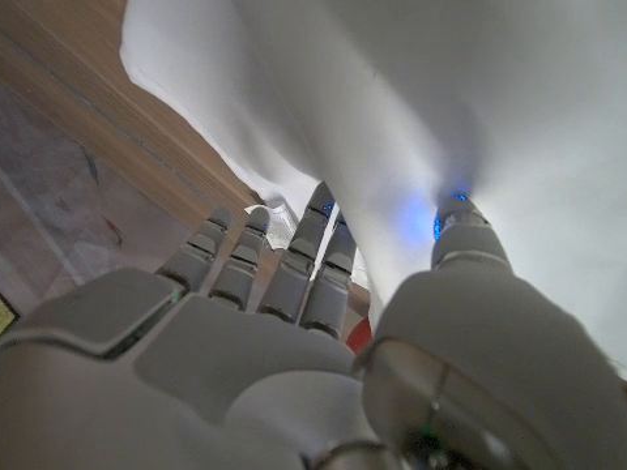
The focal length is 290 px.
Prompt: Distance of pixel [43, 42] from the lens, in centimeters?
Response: 25

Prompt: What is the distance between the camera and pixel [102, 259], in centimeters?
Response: 48

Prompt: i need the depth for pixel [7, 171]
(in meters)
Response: 0.45

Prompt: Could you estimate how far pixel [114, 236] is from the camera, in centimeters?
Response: 50

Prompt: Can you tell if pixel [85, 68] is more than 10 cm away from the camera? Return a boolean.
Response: True

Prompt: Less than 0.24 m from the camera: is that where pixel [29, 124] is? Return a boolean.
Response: False

